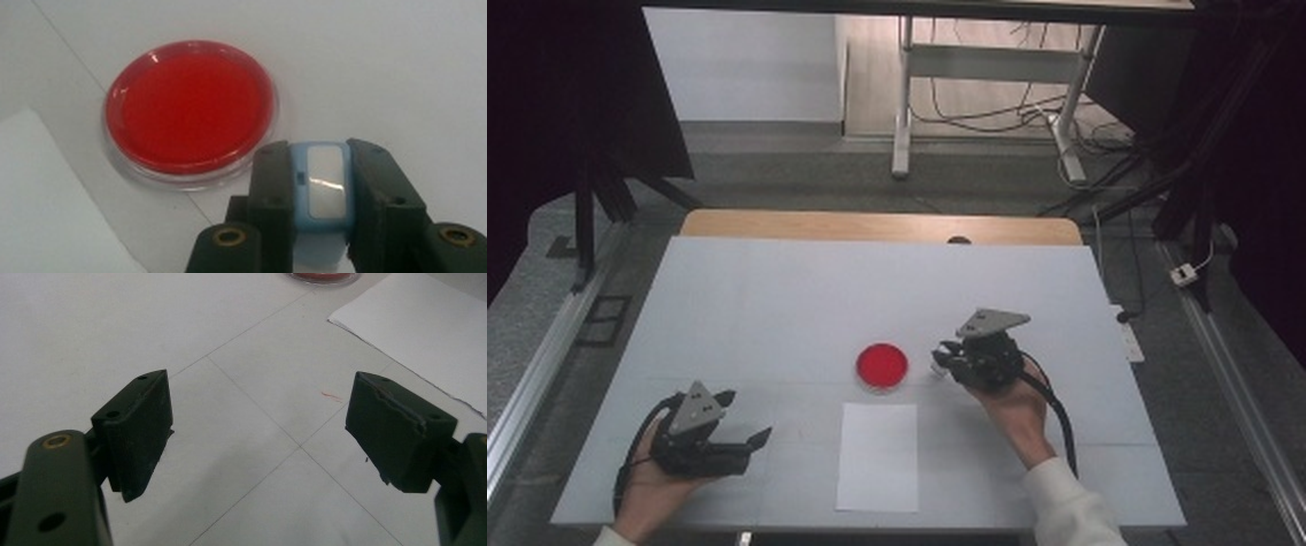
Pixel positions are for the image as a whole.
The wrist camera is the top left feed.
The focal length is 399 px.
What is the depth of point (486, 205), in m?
0.173
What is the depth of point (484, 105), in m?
0.204
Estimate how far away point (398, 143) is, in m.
0.189
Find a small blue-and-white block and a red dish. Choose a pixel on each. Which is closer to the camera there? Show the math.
Small blue-and-white block: at (321, 181), depth ≈ 9.2 cm
Red dish: at (191, 111), depth ≈ 18.0 cm
Comparison: 9.2 < 18.0
Closer to the camera: small blue-and-white block
